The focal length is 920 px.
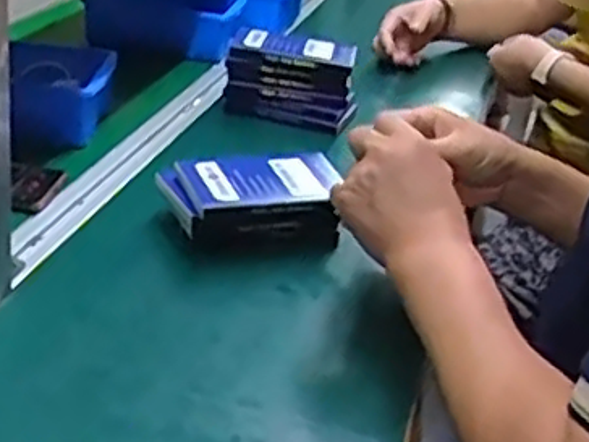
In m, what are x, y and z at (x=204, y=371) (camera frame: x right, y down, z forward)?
(-0.059, 0.099, 0.605)

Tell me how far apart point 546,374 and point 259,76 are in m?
0.552

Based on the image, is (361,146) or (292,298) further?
(292,298)

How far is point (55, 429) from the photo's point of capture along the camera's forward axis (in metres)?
0.541

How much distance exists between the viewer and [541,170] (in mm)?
748

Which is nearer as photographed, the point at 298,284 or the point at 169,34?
the point at 298,284

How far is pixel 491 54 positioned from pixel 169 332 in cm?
74.2

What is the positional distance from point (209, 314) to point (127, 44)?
634 mm

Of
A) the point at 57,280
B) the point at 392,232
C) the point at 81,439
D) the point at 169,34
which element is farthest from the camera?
the point at 169,34

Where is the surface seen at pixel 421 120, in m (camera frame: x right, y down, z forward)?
(0.101, -0.080, 0.744)

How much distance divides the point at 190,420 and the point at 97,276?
18.2 centimetres

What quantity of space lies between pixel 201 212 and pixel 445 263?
0.213m

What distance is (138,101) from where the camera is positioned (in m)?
1.225

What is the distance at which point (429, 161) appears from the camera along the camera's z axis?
2.069 feet

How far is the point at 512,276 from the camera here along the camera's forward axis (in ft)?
3.926

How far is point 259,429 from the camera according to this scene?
1.849ft

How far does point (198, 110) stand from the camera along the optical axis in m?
1.021

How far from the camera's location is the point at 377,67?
4.042 feet

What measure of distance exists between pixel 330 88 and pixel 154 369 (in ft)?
1.536

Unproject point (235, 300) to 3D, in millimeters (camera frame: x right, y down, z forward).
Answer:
(-44, 59, 682)

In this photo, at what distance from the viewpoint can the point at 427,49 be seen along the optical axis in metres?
1.238

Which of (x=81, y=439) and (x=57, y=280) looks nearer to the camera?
(x=81, y=439)

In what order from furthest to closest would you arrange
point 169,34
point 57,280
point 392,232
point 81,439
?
point 169,34, point 57,280, point 392,232, point 81,439
